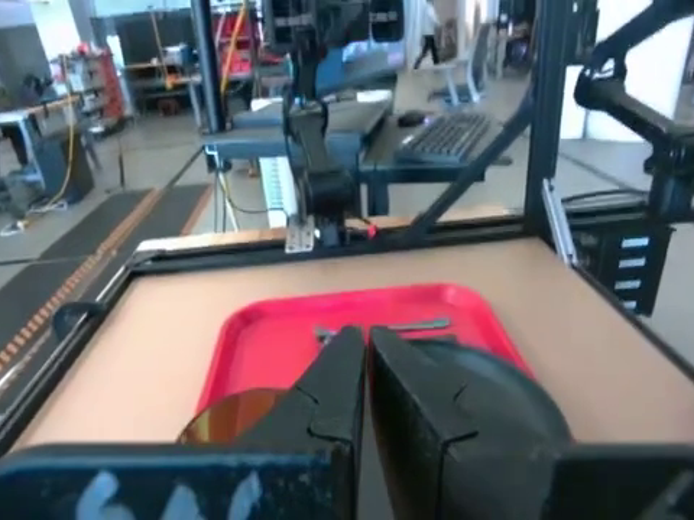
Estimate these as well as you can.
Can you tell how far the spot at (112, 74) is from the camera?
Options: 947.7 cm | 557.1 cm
557.1 cm
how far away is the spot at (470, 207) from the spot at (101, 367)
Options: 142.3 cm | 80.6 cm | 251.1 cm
80.6 cm
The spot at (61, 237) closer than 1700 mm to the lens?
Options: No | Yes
No
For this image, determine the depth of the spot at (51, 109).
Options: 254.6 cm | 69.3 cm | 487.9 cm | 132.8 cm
487.9 cm
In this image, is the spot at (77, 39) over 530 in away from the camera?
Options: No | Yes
No
